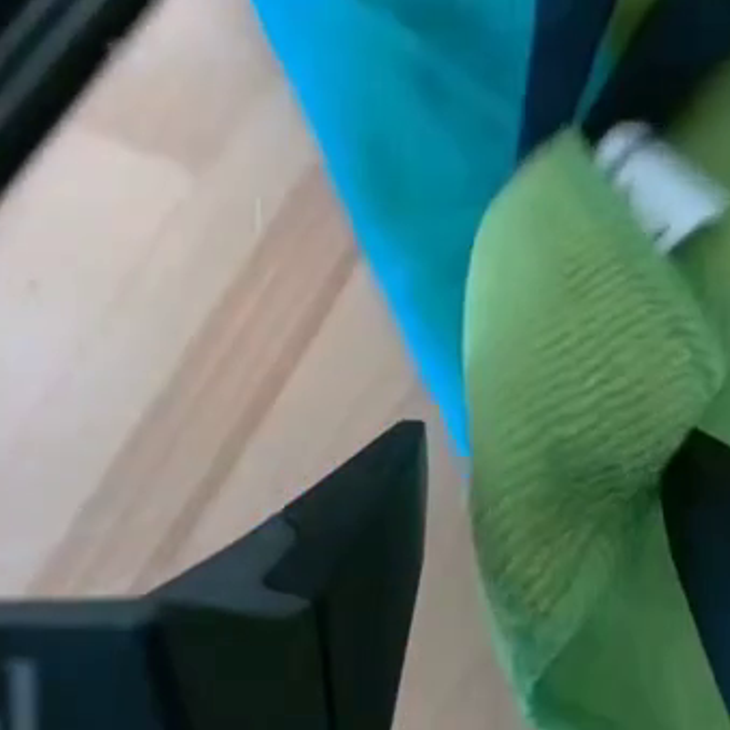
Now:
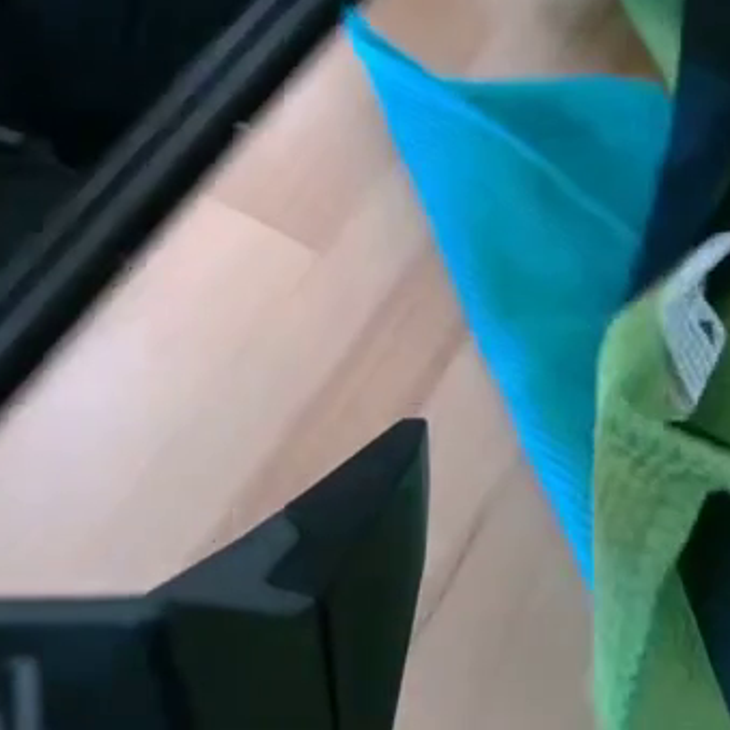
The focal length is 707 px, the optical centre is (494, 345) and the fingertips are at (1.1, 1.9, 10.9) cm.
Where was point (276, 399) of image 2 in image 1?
[161, 333]
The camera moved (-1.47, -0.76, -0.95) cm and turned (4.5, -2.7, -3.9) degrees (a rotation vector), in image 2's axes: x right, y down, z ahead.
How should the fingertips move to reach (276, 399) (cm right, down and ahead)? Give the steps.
In image 1: (161, 333)
Lens distortion: small
Corrected for the turn = (161, 333) rotated by (-4.5, 2.7, 3.9) degrees = (200, 367)
Parallax in x = 200 - 276 = -76 px
Pixels from centre = 200 - 494 = -294 px
Depth = (focal length * move right - pixels from centre * move ahead) / parallax = (707 * (-1.47) - (-294) * (-0.95)) / (-76) = (-1039.29 - 279.3) / (-76) = -1318.59 / (-76) = 17.3 cm
Right of the camera = (x - centre x) * depth / focal length = (276 - 494) * 17.3 / 707 = -5.3 cm
Down from the camera = (y - centre y) * depth / focal length = (399 - 345) * 17.3 / 707 = 1.3 cm
Offset = (right, down, depth) - fingertips = (-5.3, 1.3, 17.3) - (1.1, 1.9, 10.9) = (-6.4, -0.6, 6.4) cm
Between the fingers? no
